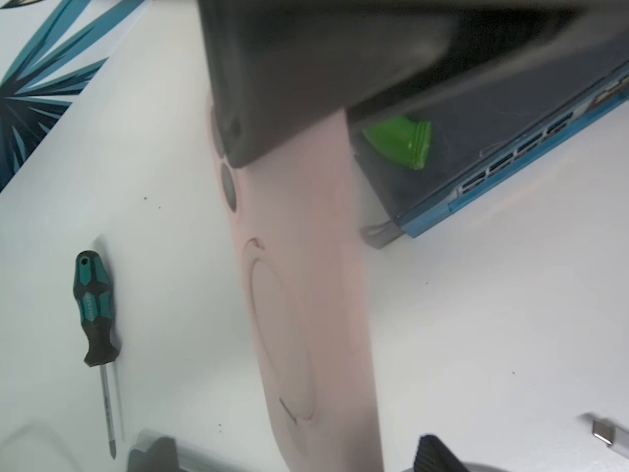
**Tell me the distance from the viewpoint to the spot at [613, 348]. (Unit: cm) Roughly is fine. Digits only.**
17

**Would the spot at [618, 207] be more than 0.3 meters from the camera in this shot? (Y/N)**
N.

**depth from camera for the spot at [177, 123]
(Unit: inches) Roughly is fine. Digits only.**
12

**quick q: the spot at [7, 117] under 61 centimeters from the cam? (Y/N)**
Y.

